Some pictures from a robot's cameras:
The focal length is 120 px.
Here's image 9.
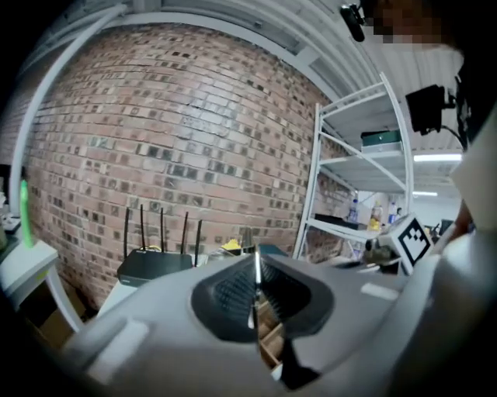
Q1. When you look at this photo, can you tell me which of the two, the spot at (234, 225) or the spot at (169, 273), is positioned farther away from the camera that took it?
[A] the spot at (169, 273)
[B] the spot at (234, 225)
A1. [B]

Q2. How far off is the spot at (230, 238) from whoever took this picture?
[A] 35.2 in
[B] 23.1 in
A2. [B]

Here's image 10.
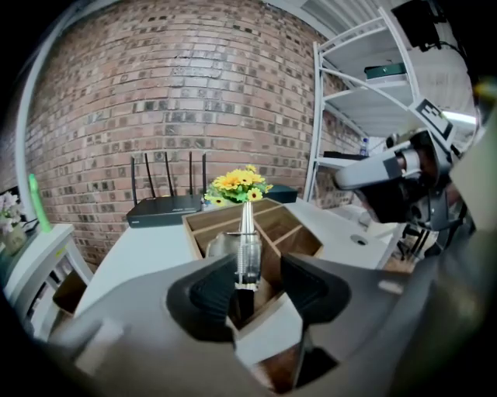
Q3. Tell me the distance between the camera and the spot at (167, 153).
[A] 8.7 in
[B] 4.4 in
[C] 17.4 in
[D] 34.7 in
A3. [C]

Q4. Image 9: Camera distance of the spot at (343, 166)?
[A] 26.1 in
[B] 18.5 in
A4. [A]

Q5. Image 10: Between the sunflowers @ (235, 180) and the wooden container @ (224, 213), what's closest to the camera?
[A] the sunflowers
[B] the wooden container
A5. [B]

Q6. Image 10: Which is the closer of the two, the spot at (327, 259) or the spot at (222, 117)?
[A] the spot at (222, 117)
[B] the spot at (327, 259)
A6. [B]

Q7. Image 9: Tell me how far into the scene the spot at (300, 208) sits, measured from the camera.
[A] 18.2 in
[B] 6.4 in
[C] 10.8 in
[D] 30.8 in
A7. [D]

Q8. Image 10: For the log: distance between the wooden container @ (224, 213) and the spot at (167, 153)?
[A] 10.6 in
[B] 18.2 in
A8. [B]

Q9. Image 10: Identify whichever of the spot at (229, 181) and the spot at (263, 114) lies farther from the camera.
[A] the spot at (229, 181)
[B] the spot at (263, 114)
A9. [B]

